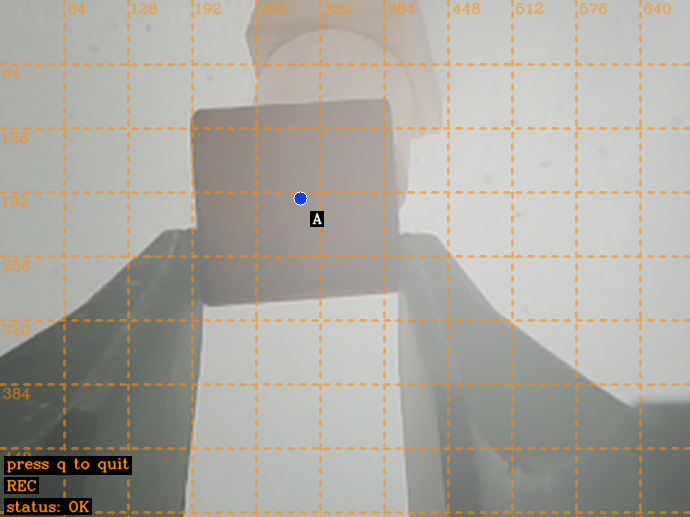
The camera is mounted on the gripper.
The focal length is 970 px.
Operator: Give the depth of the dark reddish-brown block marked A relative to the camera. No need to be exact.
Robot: 6 inches.
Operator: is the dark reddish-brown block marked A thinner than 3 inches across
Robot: Yes.
